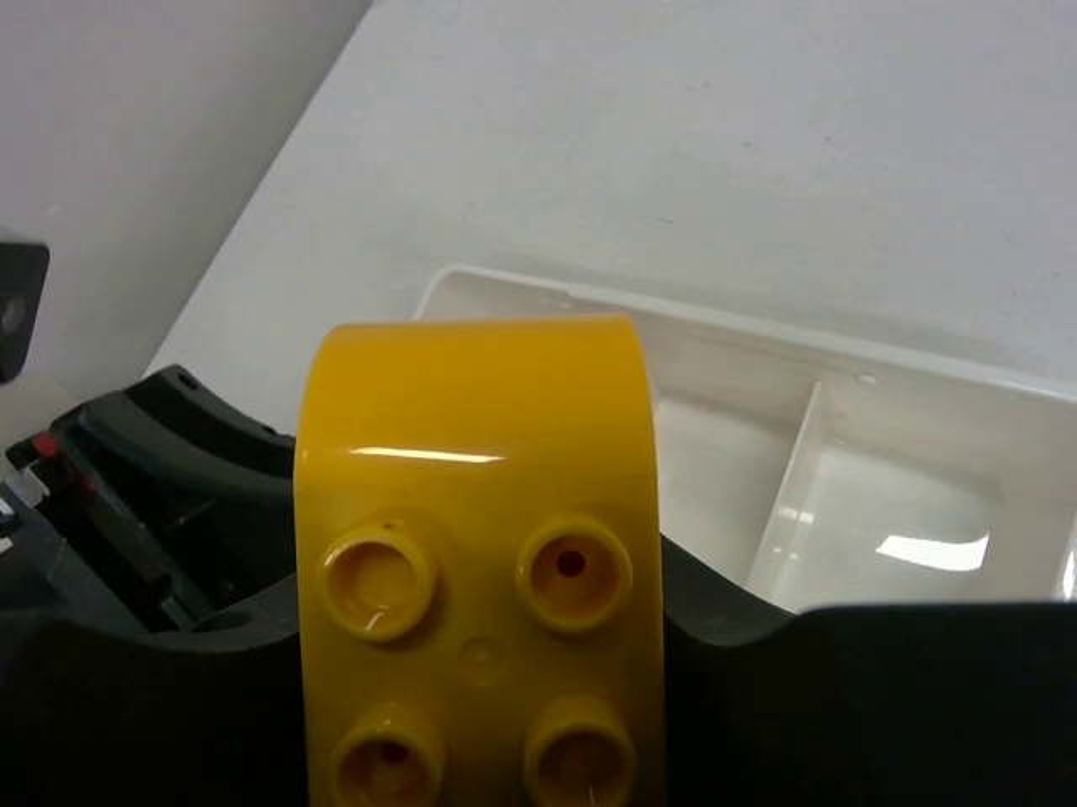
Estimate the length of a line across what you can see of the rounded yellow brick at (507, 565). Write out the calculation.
Real size: about 4.0 cm
Edge pixels: (298, 572), (662, 560)
Size in pixels = sqrt((662 - 298)^2 + (572 - 560)^2) = 364 px
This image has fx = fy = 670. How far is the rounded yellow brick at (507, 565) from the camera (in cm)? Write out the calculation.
Depth = focal length * real size / size in pixels = 670 * 4.0 / 364 = 7.4 cm
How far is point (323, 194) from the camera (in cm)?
55.2
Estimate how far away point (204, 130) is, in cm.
61.6
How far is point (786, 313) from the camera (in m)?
0.35
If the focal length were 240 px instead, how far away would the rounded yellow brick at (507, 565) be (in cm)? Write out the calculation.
Depth = focal length * real size / size in pixels = 240 * 4.0 / 364 = 2.6 cm
